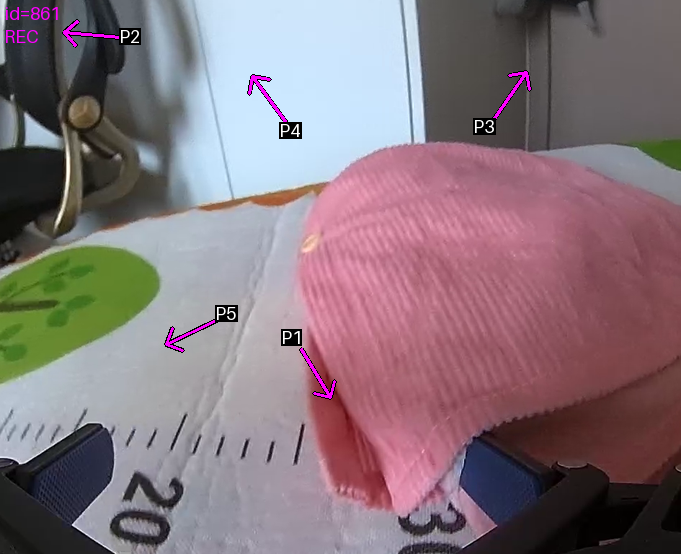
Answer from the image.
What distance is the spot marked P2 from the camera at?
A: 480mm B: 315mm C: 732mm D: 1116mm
C: 732mm
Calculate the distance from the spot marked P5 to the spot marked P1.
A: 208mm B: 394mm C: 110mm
C: 110mm
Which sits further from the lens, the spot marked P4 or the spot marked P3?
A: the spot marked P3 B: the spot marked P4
A: the spot marked P3
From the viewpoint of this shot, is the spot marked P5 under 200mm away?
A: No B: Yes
A: No
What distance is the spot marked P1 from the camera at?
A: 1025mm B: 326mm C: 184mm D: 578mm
C: 184mm
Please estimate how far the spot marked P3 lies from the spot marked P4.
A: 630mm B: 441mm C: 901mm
A: 630mm
